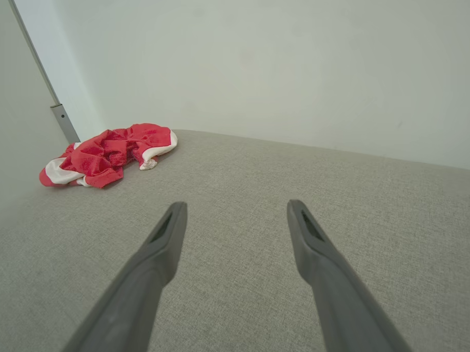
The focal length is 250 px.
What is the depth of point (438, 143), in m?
0.463
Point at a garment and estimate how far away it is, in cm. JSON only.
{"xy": [95, 158], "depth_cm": 37.2}
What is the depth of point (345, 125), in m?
0.540
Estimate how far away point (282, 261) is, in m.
0.219
